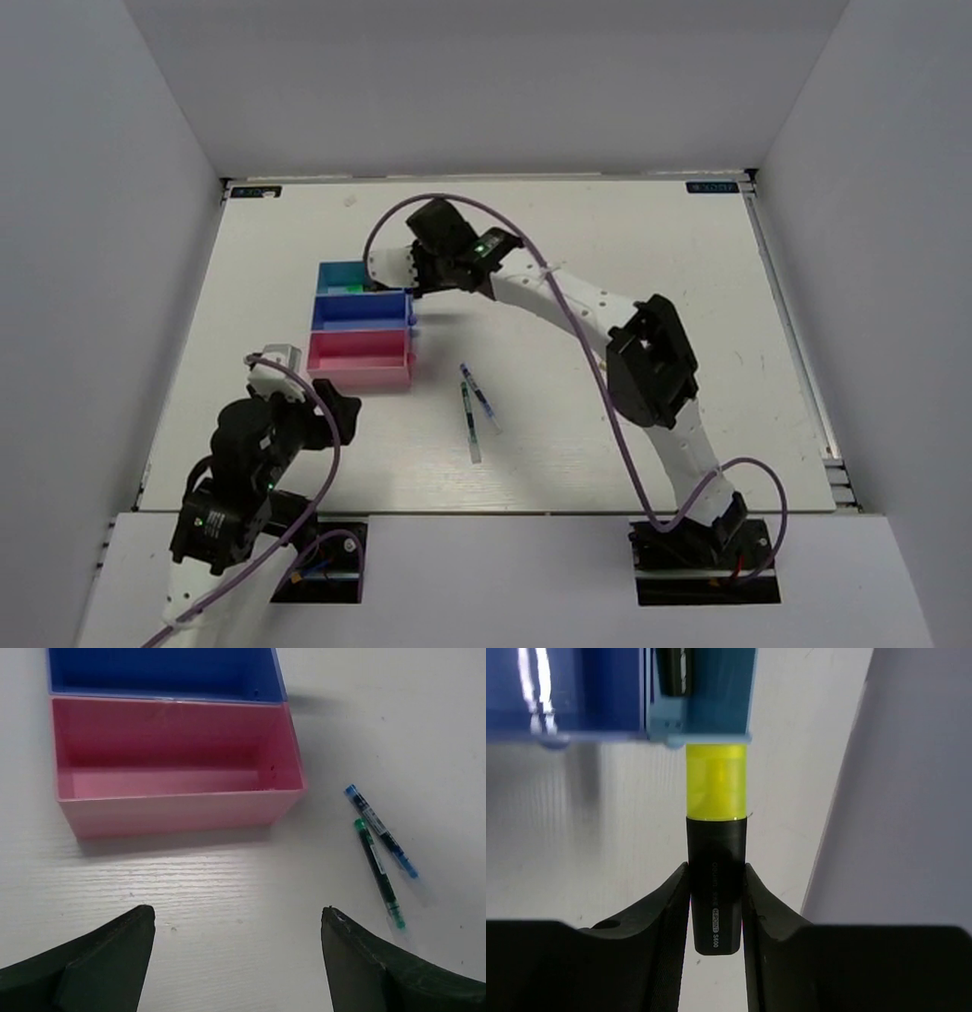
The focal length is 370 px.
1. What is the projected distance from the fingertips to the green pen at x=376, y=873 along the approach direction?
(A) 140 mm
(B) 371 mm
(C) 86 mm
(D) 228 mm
(A)
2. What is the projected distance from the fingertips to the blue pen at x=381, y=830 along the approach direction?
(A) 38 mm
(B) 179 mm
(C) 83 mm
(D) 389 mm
(B)
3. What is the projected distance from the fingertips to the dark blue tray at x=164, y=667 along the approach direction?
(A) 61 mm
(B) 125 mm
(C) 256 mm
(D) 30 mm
(C)
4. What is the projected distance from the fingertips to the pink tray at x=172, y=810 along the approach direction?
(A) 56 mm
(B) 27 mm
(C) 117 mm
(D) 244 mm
(C)
